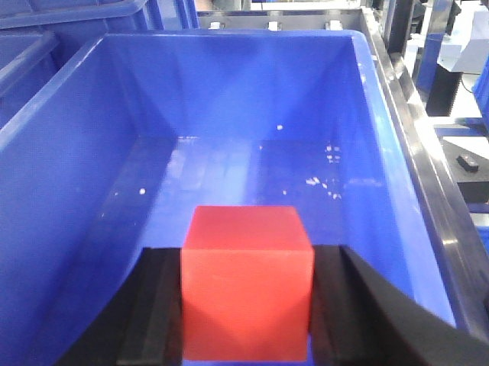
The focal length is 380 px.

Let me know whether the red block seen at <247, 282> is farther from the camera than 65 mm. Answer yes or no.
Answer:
Yes.
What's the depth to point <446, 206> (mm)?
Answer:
492 mm.
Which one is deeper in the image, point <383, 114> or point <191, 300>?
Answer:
Point <383, 114>.
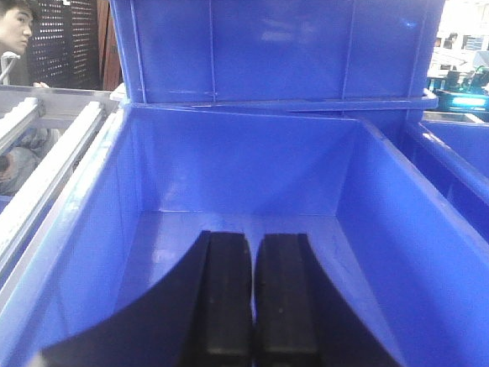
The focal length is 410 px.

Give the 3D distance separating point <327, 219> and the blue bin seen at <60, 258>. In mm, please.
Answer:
452 mm.
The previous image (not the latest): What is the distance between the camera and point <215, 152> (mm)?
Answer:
577 mm.
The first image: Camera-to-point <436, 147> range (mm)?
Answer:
584 mm.
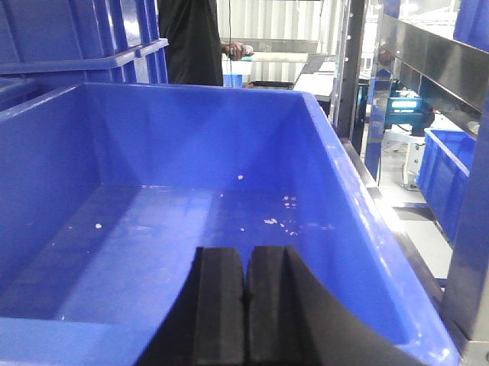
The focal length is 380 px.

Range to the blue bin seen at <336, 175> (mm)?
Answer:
292 mm.
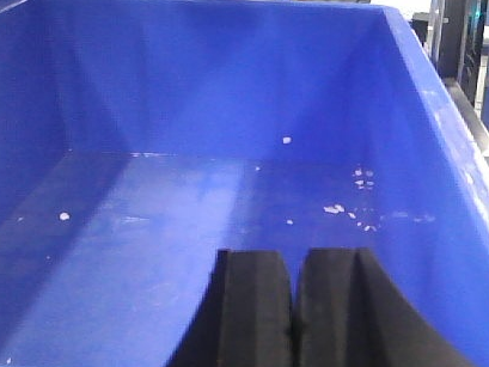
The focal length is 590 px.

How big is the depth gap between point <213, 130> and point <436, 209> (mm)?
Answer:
336 mm.
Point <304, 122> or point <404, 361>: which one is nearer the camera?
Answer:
Point <404, 361>.
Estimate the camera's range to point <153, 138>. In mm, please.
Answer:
626 mm.
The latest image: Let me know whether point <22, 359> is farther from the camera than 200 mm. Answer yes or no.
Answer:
Yes.
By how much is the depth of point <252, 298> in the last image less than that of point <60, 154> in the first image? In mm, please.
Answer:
315 mm.
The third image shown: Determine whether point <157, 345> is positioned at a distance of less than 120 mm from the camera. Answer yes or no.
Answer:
Yes.
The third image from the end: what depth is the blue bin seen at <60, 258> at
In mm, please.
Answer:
299 mm.
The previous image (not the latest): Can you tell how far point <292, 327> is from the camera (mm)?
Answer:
82 mm.
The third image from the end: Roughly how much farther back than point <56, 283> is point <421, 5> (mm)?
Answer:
266 mm.
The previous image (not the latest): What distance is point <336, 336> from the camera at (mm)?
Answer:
75 mm.
